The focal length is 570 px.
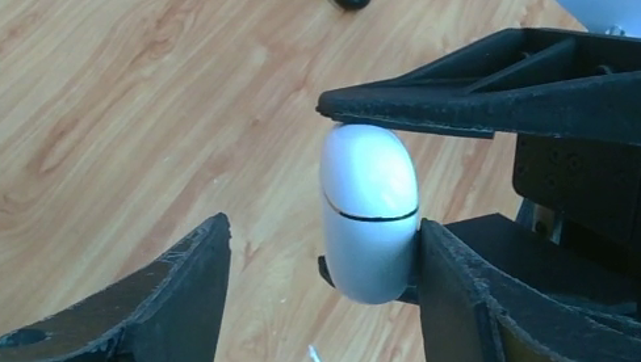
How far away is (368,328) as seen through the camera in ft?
1.521

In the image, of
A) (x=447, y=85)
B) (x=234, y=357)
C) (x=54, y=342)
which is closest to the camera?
(x=54, y=342)

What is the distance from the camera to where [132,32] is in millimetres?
457

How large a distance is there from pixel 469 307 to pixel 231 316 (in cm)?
34.4

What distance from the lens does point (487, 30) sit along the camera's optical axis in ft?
2.091

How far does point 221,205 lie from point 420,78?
0.297m

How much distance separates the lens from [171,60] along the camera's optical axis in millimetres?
464

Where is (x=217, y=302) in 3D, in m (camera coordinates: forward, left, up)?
(0.134, 0.024, -0.028)

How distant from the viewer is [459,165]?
21.93 inches

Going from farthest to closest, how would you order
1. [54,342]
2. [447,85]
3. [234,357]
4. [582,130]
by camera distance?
[234,357] → [447,85] → [582,130] → [54,342]

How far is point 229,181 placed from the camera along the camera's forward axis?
452 millimetres

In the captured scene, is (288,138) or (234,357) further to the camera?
(288,138)

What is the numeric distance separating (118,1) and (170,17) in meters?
0.042

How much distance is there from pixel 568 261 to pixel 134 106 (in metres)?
0.352

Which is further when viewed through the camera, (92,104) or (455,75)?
(92,104)

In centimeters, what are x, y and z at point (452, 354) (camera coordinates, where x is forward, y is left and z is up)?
(11.0, -2.6, -3.4)

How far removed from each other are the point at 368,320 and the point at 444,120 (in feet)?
1.130

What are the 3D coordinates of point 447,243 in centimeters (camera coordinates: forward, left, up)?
(12.4, -2.8, -1.3)

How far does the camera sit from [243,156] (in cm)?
46.5

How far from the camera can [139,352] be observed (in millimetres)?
78

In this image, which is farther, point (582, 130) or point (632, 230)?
point (632, 230)

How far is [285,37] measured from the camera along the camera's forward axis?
0.518 meters
